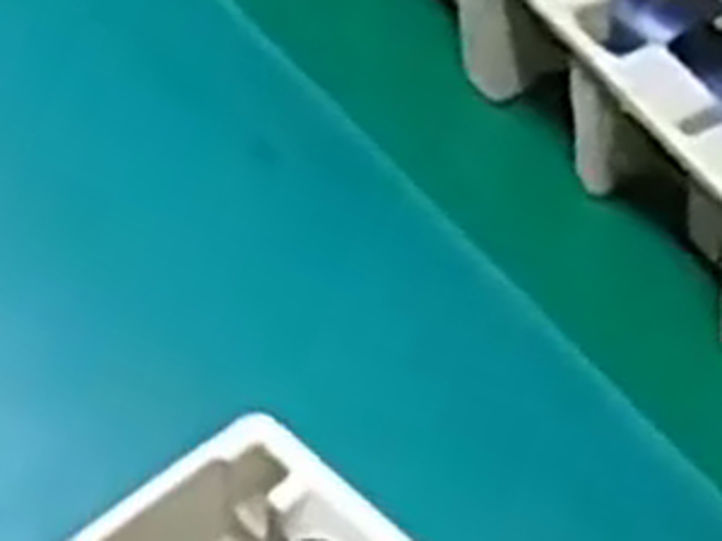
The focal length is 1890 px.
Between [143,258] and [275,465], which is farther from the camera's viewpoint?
[143,258]

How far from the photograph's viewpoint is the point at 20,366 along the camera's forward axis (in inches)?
37.83

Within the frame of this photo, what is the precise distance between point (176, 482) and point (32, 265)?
29.3 cm

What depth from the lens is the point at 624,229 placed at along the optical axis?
96.9 cm

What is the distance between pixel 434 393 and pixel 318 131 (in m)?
0.16

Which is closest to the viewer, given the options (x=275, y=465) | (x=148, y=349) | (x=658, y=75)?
(x=275, y=465)

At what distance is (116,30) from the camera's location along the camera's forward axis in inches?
41.60

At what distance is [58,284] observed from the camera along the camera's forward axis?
38.98 inches

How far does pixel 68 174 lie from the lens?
101.8 centimetres

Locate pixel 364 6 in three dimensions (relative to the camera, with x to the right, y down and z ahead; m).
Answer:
(0.002, -0.150, 1.069)

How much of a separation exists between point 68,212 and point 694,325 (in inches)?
13.14

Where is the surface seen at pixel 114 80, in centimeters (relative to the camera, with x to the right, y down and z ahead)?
(-13.6, -10.5, 104.3)

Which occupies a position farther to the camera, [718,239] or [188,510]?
[718,239]

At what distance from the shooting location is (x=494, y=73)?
1007mm

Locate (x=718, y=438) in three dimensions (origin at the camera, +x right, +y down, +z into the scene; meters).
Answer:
(0.173, 0.081, 0.918)

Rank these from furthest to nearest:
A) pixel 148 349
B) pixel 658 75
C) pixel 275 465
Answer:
pixel 148 349
pixel 658 75
pixel 275 465

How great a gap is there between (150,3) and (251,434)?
1.293 feet

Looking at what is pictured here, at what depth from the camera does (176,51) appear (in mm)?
1043

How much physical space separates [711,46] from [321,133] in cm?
20.8

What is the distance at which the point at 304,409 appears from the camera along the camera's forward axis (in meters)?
0.96

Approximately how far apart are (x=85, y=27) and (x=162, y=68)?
5.5 cm

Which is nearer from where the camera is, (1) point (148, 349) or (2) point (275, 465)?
(2) point (275, 465)

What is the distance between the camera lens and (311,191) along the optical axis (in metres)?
1.00
